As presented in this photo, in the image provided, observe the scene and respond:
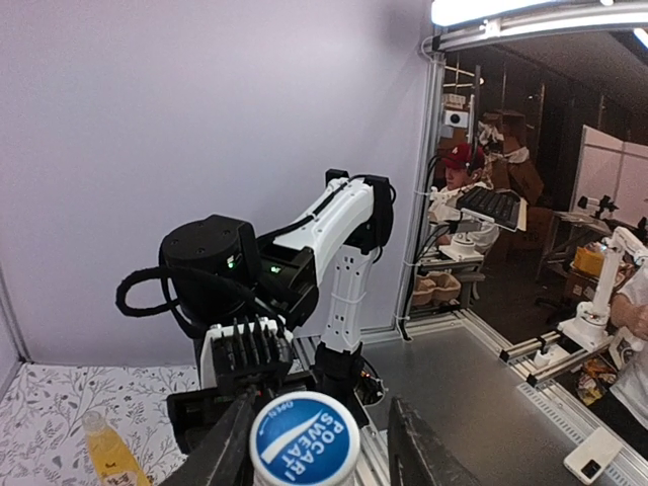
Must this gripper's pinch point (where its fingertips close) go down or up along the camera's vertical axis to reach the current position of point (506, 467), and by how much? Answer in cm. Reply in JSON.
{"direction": "down", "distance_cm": 36.7}

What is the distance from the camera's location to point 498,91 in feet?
11.551

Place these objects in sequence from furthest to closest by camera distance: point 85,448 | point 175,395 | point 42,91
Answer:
point 42,91
point 85,448
point 175,395

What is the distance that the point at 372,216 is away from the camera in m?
0.496

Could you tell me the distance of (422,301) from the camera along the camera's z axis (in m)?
1.002

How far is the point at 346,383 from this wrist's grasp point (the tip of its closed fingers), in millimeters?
565

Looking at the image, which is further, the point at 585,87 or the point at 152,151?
the point at 585,87

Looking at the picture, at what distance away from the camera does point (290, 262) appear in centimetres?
32.8

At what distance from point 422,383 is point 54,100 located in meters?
0.998

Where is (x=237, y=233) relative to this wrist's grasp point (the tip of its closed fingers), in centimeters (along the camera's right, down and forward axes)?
(-6.0, -5.6, 15.1)

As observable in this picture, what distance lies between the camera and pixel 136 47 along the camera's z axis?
535mm

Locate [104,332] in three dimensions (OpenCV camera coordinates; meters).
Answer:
(-0.516, 0.225, 0.696)

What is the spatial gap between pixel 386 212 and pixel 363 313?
452 millimetres

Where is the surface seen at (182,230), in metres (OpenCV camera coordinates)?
(-0.104, -0.006, 0.248)

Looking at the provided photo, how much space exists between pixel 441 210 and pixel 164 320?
28.51 inches

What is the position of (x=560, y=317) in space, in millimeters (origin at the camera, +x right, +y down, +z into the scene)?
(2043, 672, 2409)

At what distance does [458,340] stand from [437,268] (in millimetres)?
503

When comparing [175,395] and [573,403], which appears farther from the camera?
[573,403]

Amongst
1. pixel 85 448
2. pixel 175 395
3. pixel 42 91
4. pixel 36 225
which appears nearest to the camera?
pixel 175 395

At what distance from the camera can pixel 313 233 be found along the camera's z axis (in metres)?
0.376

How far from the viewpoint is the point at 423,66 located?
708 mm

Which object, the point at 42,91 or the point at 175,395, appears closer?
the point at 175,395

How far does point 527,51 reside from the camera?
137.39 inches

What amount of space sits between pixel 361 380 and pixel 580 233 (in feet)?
10.009

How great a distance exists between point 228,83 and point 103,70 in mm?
259

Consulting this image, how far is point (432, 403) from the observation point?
0.650 meters

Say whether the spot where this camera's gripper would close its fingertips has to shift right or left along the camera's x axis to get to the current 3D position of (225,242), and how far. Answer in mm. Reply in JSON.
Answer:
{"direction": "left", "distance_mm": 66}
